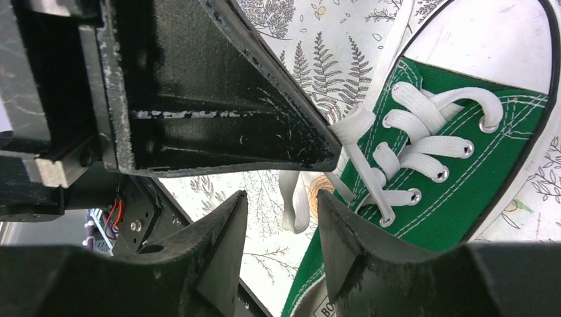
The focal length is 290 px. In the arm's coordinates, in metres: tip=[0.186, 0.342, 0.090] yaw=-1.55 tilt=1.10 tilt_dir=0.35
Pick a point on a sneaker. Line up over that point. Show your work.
Sneaker: at (446, 143)
Where the gripper would land: (343, 196)
Error right in the picture ~ 0.075 m
Error up in the picture ~ 0.024 m
Picture right, in the arm's axes = (cos(yaw), sin(yaw)) = (cos(-1.55), sin(-1.55)) = (0.021, -1.000)
Picture up, in the arm's axes = (-sin(yaw), cos(yaw)) = (1.000, 0.021)
Move = error right * picture right + error up * picture up = 0.075 * (0.021, -1.000) + 0.024 * (1.000, 0.021) = (0.026, -0.074) m
Goal = tip + move = (0.186, 0.342) + (0.026, -0.074) = (0.212, 0.268) m
Length of the move = sqrt(0.026**2 + (-0.074)**2) = 0.078 m
Lined up to begin with (within 0.02 m)? 0.078 >= 0.02, so no
